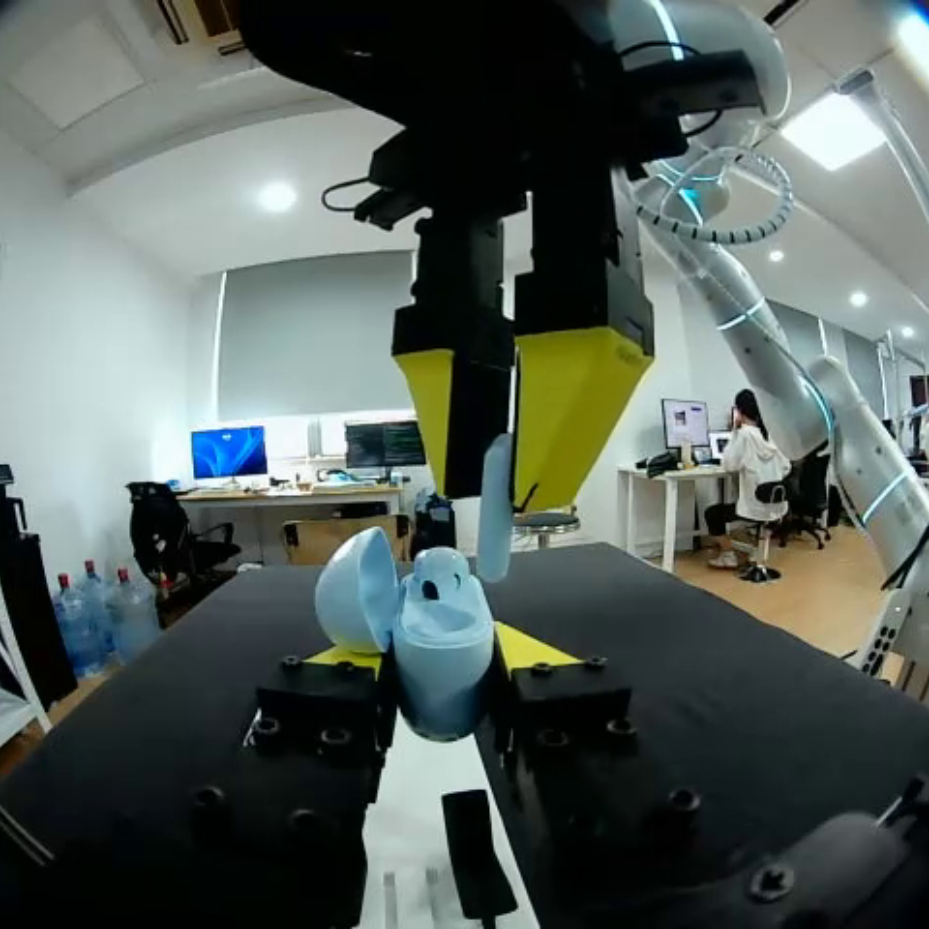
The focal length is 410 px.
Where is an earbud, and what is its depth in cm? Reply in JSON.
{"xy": [494, 506], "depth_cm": 8.5}
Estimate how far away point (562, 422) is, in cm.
7.0
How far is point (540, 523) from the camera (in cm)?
190.4
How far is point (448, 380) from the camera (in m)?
0.09
